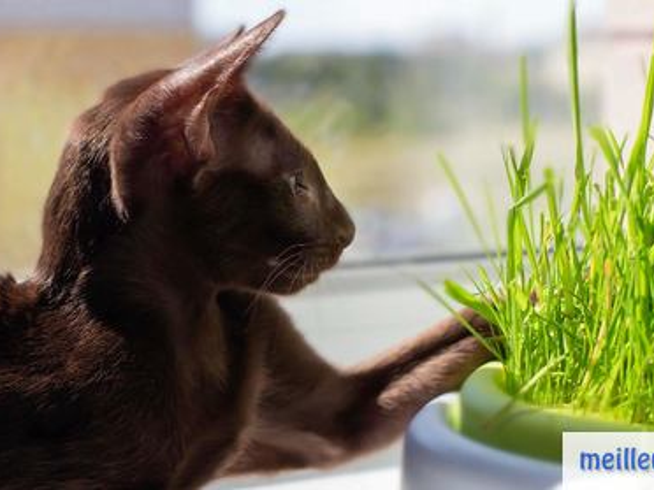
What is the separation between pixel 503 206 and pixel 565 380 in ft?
1.71

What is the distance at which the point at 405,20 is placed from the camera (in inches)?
39.7

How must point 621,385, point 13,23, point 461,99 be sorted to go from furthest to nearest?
point 461,99
point 13,23
point 621,385

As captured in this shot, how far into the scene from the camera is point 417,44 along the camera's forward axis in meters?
1.03

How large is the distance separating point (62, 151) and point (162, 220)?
0.06m

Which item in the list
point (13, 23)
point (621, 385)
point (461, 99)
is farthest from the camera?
point (461, 99)

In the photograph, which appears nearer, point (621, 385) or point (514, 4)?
point (621, 385)

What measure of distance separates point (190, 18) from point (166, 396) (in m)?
0.47

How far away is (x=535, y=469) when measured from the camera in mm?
464

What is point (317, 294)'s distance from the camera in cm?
90

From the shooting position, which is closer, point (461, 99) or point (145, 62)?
point (145, 62)

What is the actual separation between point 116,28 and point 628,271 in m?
0.51

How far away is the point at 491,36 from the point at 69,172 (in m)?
0.59

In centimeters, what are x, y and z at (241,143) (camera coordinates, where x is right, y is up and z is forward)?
(-4, 4, 54)

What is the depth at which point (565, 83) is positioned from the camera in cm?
108

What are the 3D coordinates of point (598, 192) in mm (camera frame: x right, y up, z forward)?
(117, 23, 546)

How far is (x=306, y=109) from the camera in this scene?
935 millimetres

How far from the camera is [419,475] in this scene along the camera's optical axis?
50 cm

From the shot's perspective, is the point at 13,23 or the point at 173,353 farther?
the point at 13,23

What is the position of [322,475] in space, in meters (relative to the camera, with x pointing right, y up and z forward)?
(0.00, -0.15, 0.84)

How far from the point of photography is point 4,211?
937 millimetres

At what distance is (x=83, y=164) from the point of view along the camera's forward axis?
52 cm

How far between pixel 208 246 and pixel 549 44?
59 centimetres
